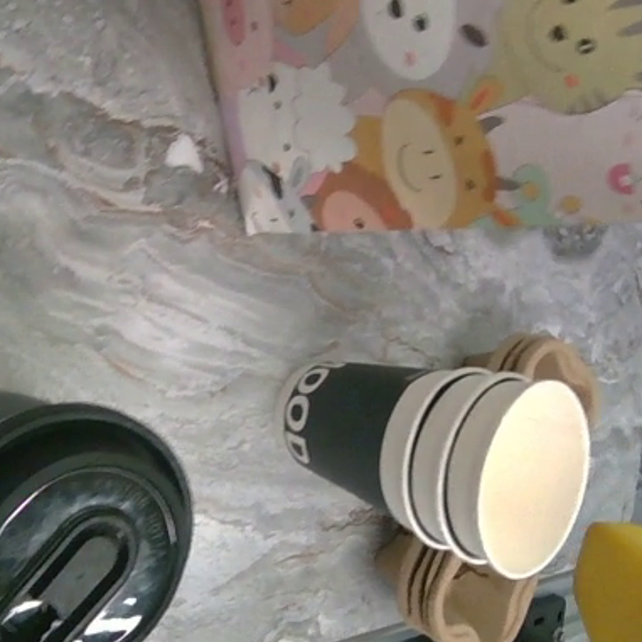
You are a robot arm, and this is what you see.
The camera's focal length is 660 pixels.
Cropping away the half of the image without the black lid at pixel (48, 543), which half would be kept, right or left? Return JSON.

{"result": "left"}

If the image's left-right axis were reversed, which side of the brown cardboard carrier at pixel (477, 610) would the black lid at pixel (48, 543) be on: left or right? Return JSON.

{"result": "right"}

